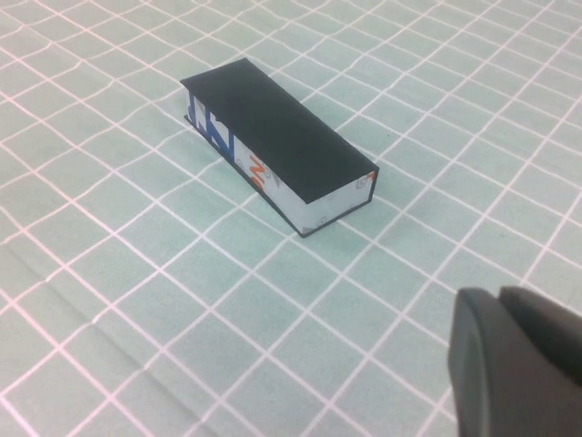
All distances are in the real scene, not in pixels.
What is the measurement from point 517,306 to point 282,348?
0.788 feet

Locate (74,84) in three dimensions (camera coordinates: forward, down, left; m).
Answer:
(0.500, -0.131, 0.194)

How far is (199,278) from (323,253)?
0.09 meters

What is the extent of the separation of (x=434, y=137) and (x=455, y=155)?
0.03 meters

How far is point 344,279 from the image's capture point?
1.217 ft

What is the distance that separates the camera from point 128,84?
50.7 cm

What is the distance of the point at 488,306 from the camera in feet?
0.35

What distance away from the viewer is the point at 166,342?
333 millimetres

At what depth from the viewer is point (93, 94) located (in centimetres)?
49.2

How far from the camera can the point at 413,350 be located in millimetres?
339

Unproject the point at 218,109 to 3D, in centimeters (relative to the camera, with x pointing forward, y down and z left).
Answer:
(42.1, -9.2, 5.4)

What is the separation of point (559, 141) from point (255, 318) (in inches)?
12.50

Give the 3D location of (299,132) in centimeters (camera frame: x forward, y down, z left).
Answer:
(40.8, -7.2, -0.8)

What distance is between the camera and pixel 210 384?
31.6 cm

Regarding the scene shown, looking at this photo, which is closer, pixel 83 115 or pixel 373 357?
pixel 373 357

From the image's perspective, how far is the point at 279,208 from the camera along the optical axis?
1.312 feet

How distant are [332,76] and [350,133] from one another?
8.7 centimetres

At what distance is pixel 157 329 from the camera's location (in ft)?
1.11

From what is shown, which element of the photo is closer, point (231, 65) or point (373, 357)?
point (373, 357)

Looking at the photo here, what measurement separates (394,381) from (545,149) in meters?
0.27
